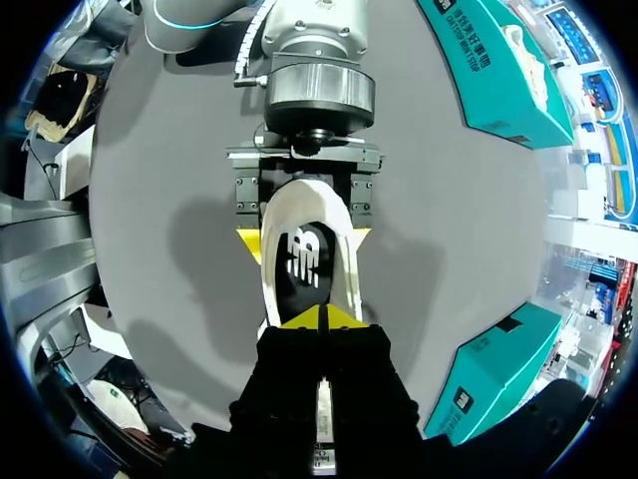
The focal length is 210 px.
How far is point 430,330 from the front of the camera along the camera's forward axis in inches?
11.00

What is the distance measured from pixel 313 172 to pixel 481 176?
0.278m

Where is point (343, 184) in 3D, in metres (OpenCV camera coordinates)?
(0.019, -0.043, 0.199)

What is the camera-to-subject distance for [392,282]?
0.844ft

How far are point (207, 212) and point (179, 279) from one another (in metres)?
0.096

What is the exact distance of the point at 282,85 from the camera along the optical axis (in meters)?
0.088

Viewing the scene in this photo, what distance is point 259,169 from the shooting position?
0.169m

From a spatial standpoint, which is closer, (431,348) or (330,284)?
(330,284)

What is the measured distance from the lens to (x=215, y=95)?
19.7cm

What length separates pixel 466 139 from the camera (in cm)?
25.5

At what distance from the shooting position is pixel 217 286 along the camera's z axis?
0.224m

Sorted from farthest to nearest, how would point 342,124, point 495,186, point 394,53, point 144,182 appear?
1. point 495,186
2. point 394,53
3. point 144,182
4. point 342,124

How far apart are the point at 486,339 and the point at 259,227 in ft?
1.496

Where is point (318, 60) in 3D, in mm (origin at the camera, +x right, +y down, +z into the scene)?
(-4, -126, 121)

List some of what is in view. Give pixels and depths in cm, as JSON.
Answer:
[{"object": "black logo insole", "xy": [304, 260], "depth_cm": 19.4}]

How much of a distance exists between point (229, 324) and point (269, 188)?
0.580ft

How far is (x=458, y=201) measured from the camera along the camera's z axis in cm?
26.2

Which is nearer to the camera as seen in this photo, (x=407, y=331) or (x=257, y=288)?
(x=257, y=288)
